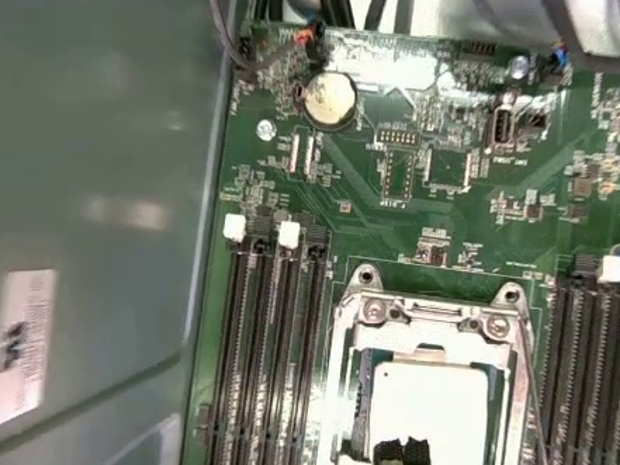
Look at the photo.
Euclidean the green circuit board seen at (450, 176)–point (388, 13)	3.0 in
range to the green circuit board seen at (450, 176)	8.4 in
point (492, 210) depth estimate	8.3 in
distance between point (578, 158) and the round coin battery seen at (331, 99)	3.8 in
